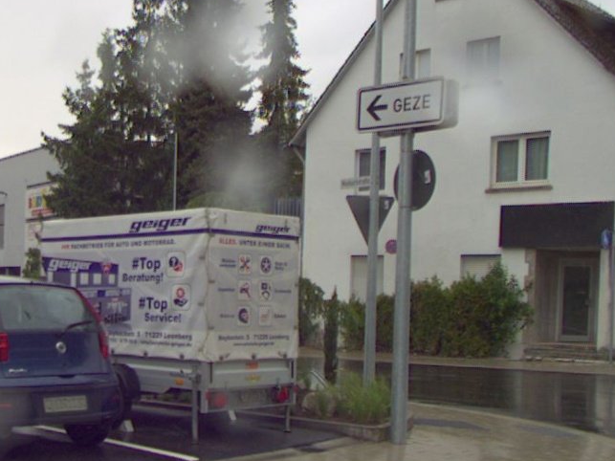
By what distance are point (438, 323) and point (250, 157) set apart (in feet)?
39.0

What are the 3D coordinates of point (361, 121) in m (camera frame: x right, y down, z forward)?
(0.50, -1.07, 10.37)

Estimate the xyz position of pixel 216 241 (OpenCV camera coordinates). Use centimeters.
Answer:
(-86, 9, 899)

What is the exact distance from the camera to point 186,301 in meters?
9.04

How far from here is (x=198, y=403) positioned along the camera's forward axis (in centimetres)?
881

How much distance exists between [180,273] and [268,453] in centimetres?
188

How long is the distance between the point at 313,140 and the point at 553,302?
345 inches

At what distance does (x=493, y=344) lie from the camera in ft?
90.1

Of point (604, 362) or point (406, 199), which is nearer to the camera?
point (604, 362)

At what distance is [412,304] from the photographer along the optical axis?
2835 centimetres

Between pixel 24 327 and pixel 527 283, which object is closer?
pixel 24 327

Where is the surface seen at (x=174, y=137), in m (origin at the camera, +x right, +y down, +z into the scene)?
(-5.23, -3.55, 37.54)

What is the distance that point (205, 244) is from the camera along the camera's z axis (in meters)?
8.96

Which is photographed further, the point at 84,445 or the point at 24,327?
the point at 84,445

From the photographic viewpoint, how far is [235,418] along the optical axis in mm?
10370

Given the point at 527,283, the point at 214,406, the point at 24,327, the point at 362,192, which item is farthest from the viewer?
the point at 527,283

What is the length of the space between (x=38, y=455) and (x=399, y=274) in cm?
2299

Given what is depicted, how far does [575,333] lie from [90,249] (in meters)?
20.9

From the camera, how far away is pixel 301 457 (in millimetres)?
8442

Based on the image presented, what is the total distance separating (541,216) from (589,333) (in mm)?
3565

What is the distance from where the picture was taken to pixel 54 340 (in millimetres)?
7501

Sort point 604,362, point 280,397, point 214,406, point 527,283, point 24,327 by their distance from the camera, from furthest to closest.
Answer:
point 527,283 > point 604,362 > point 280,397 > point 214,406 > point 24,327

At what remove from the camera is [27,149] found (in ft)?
205
